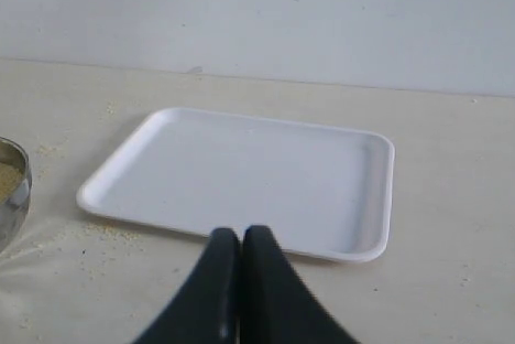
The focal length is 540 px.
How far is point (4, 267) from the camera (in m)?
0.412
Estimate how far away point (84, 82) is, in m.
0.711
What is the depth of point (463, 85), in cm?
65.9
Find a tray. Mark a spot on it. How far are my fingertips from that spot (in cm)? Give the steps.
Where the fingertips would meet: at (241, 265), depth ≈ 12.0 cm
Tray: at (194, 171), depth ≈ 52.2 cm
Ahead = object depth − fingertip depth = 52.2 − 12.0 = 40.2 cm
Right of the fingertips ≈ -4.8 cm
Down from the fingertips ≈ 1.7 cm
Total distance = √(ahead² + right² + down²) = √(40.2² + (-4.8)² + 1.7²) = 40.5 cm
